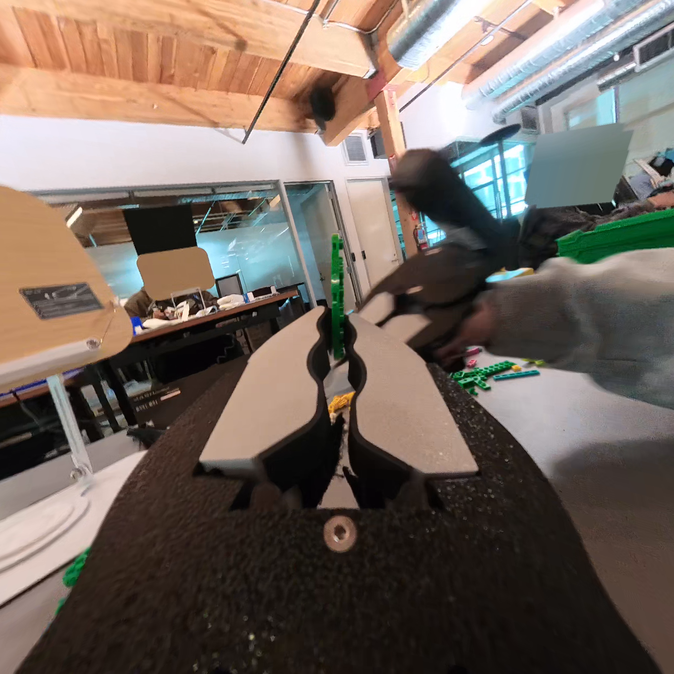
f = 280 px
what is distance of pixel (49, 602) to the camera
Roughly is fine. 0.2 m or so.
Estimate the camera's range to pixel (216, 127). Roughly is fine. It's roughly 3.6 m from the lens.
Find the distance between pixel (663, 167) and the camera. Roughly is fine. Its depth is about 2.6 m.
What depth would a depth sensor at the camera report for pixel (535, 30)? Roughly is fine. About 3.9 m from the camera.
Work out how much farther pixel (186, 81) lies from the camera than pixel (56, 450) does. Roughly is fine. Pixel (186, 81) is farther by 1.8 m.
